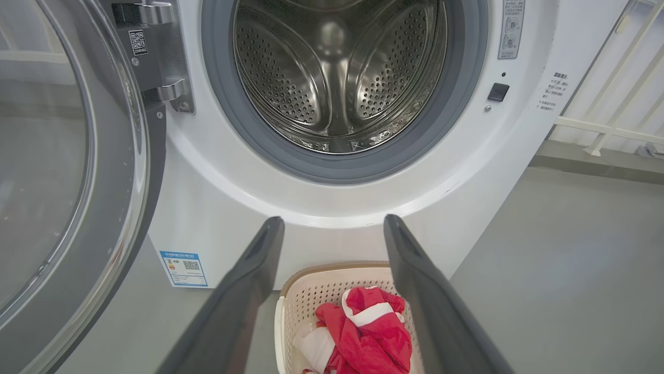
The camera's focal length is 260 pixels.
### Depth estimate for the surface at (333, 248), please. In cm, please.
The surface at (333, 248) sits about 45.7 cm away.

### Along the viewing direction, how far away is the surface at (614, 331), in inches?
Its depth is about 21.9 in.

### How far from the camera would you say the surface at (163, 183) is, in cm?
It's roughly 35.7 cm from the lens.

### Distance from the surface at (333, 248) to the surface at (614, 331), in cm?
It comes to 69.2 cm.

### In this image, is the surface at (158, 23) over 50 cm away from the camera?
No

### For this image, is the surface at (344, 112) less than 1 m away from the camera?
Yes

